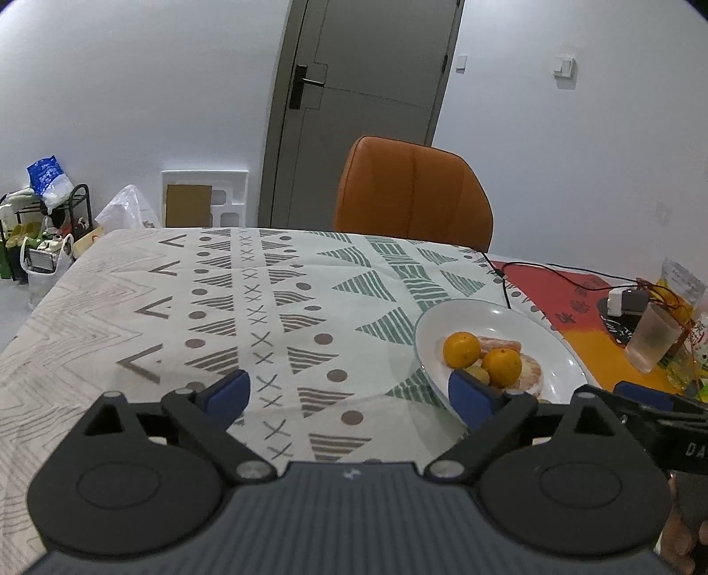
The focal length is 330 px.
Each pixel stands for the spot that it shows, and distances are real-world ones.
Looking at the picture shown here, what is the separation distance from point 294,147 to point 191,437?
1686mm

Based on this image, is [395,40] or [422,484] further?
[395,40]

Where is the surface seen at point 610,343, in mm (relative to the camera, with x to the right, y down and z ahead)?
(466, 86, 452)

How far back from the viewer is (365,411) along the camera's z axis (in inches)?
10.36

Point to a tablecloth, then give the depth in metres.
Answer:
(199, 310), 0.322 metres

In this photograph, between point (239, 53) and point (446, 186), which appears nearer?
point (446, 186)

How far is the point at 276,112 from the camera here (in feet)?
4.645

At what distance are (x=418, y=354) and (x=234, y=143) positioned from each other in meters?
1.561

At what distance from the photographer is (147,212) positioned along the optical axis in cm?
135.3

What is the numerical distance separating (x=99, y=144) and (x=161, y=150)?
1.249 feet

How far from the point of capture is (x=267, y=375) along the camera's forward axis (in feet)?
0.905

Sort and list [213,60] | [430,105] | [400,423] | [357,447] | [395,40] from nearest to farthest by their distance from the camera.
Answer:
[357,447] < [400,423] < [213,60] < [395,40] < [430,105]

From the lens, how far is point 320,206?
1.751m

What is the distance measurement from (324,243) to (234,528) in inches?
19.22

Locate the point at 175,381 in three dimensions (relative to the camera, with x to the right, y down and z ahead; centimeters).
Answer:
(-14.9, 7.3, 24.4)

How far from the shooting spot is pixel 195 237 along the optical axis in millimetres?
459

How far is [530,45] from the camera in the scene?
889 millimetres

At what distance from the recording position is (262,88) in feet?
4.358
